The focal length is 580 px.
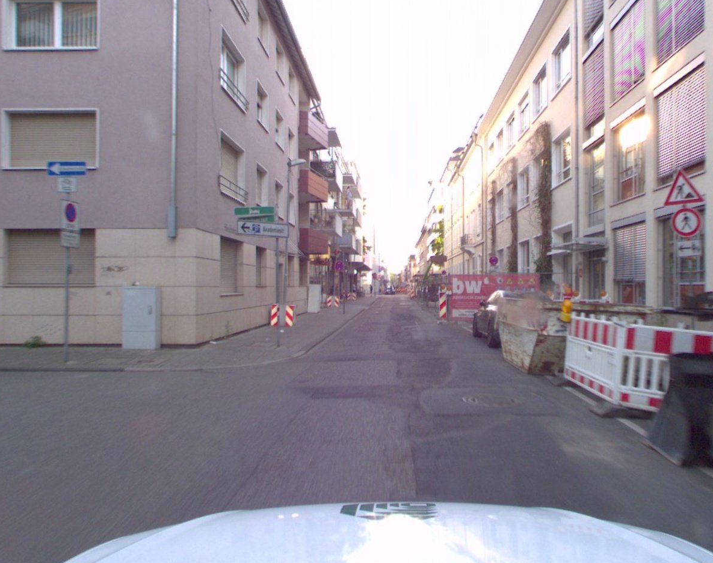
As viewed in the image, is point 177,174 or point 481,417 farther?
point 177,174

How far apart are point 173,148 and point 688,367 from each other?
1200 cm

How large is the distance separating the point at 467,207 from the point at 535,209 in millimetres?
26804

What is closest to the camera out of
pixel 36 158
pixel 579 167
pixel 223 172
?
pixel 36 158

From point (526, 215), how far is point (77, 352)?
78.5 ft

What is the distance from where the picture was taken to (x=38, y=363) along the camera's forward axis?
473 inches

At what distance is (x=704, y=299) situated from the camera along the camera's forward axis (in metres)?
5.59

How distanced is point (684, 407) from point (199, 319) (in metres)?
11.2

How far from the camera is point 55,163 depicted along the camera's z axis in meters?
14.2

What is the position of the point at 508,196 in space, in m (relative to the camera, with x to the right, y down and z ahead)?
(9.67, -5.30, 36.38)

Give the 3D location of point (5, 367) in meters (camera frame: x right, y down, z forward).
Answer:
(-6.74, 1.63, 11.60)

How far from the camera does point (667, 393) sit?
498 centimetres

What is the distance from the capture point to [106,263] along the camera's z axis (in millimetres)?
13591

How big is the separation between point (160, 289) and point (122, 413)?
696 cm

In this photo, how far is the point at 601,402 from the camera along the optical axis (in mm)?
6890

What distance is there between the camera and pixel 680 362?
5017 mm

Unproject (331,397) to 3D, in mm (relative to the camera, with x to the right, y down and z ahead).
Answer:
(-300, 1533, 7848)

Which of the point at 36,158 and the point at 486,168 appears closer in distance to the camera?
the point at 36,158

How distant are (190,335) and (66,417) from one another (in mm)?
6907

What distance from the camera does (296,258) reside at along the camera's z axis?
1067 inches

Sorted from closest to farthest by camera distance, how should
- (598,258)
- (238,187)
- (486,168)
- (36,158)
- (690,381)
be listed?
(690,381) → (36,158) → (238,187) → (598,258) → (486,168)

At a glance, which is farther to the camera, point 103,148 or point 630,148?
point 630,148

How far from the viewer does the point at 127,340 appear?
1341 cm
